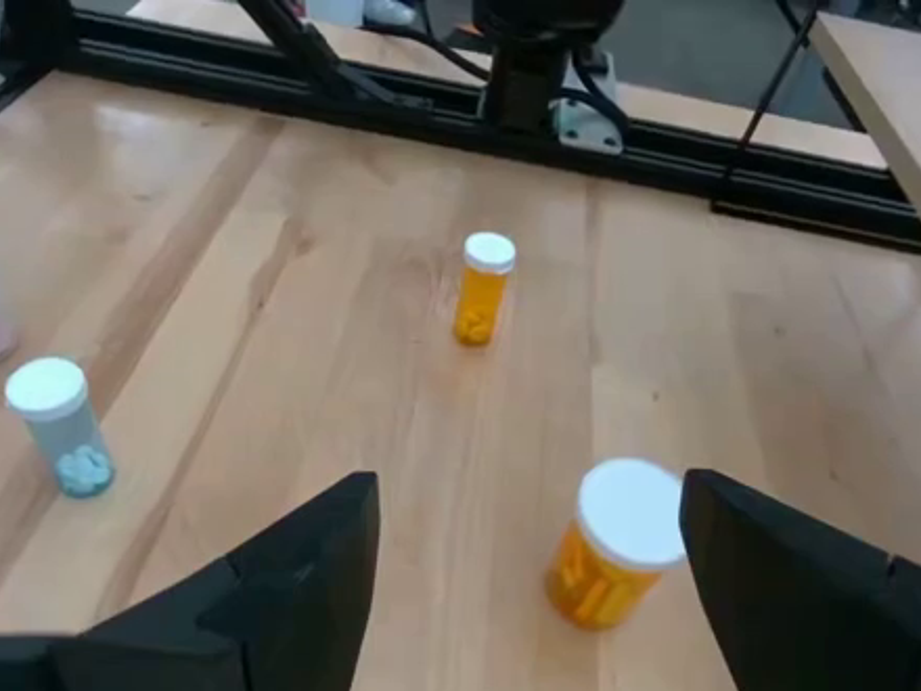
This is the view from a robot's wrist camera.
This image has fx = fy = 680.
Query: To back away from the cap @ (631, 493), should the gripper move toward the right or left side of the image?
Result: Left
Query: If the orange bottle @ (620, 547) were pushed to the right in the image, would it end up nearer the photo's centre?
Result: No
